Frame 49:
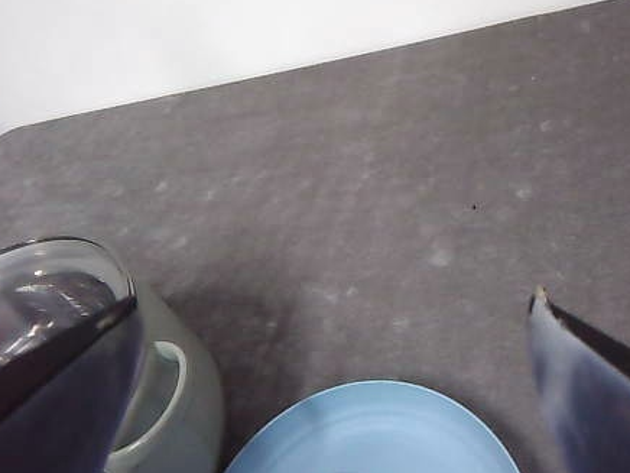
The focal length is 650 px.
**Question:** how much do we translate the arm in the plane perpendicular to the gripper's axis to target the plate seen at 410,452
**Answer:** 0.047 m right and 0.225 m down in the gripper frame.

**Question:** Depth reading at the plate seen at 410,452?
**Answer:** Somewhere near 0.402 m.

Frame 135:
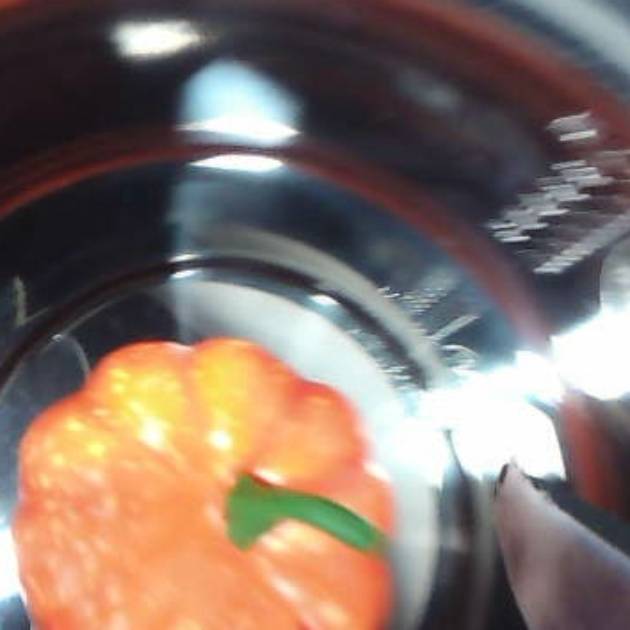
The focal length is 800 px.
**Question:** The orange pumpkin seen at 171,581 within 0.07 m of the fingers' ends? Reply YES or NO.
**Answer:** YES.

